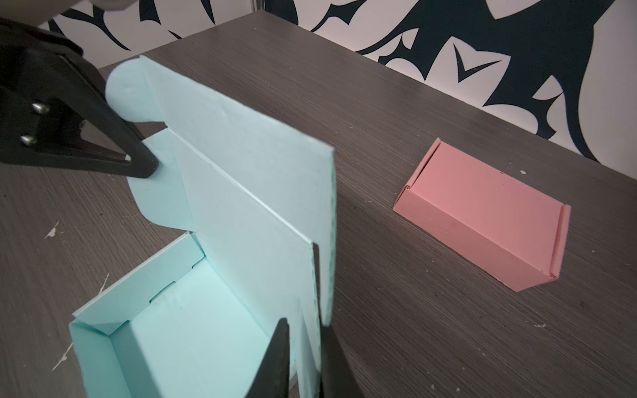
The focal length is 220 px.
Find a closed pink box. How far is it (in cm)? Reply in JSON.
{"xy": [483, 220], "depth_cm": 23.4}
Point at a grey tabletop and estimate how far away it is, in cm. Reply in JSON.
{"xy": [380, 104], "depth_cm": 42.6}
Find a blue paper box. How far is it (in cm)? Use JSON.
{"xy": [241, 193], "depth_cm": 10.3}
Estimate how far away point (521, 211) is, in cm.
24.0
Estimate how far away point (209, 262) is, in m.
0.238
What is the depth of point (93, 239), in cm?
26.2
